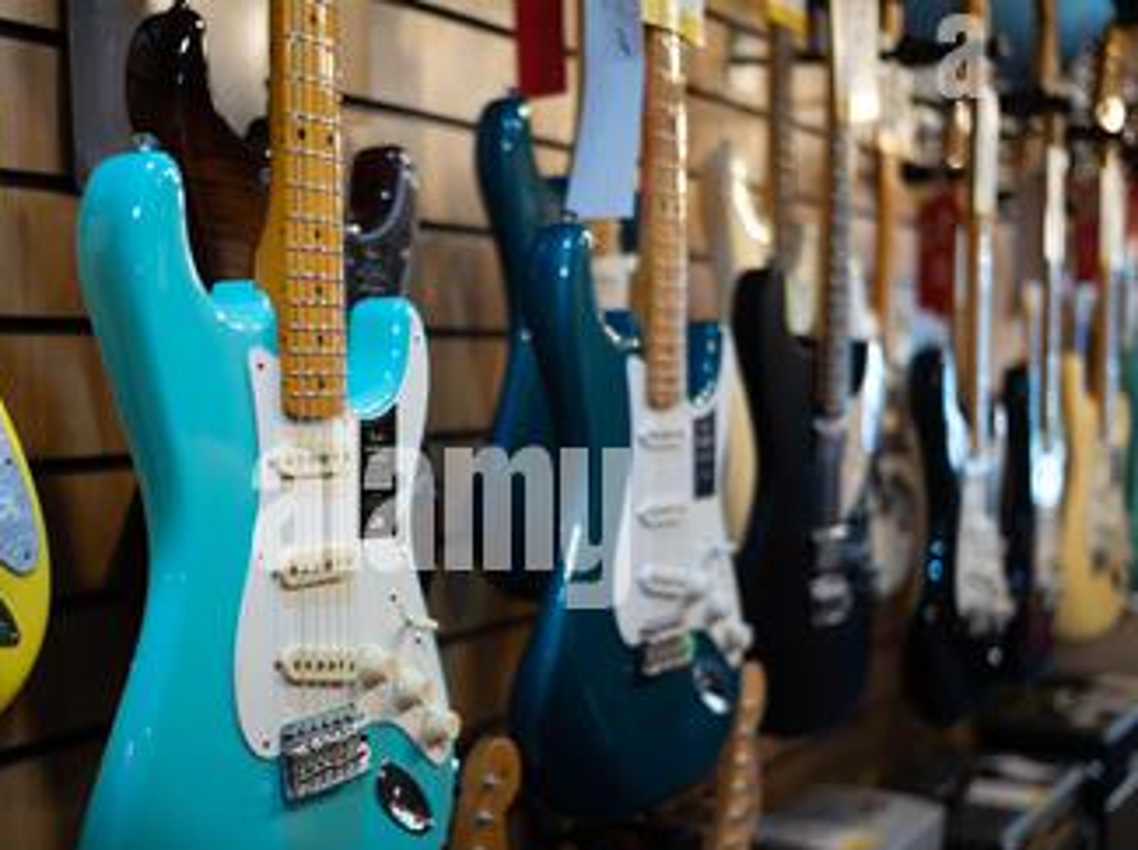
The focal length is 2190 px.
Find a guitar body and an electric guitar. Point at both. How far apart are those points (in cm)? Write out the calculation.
Guitar body: at (215, 624), depth ≈ 121.1 cm
Electric guitar: at (667, 515), depth ≈ 156.9 cm
Difference in the image plane ≈ 29.4 cm
Depth difference = 156.9 - 121.1 = 35.8 cm
Straight-line distance = sqrt(difference in the image plane^2 + depth difference^2) = sqrt(29.4^2 + 35.8^2) = 46.3 cm
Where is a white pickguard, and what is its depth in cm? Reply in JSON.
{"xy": [341, 603], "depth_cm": 129.7}
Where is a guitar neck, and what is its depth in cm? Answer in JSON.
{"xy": [835, 246], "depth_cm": 188.8}
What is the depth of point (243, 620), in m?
1.23
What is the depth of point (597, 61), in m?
1.49
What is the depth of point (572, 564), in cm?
148.3
